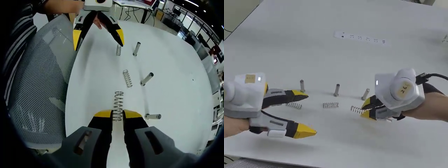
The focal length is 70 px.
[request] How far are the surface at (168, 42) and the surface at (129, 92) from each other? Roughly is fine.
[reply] The estimated distance from the surface at (129, 92) to the surface at (168, 42) is 53 cm.
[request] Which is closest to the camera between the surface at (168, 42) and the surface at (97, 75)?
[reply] Looking at the surface at (168, 42) and the surface at (97, 75), the camera sits closer to the surface at (97, 75).
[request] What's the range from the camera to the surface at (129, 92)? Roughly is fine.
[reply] The range from the camera to the surface at (129, 92) is 20 cm.
